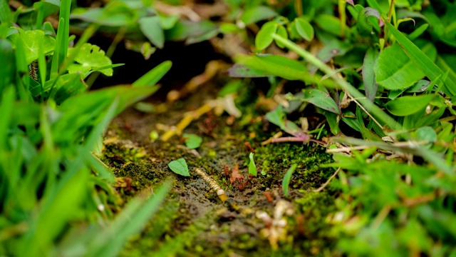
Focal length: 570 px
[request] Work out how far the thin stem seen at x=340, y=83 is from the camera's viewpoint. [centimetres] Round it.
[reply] 17 cm
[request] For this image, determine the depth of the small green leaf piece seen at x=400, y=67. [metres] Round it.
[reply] 0.18 m
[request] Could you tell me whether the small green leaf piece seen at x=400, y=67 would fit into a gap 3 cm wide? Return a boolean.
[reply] true
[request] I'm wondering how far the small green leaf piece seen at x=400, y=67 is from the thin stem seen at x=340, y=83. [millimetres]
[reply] 26 mm
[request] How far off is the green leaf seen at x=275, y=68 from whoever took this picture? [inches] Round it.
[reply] 8 in
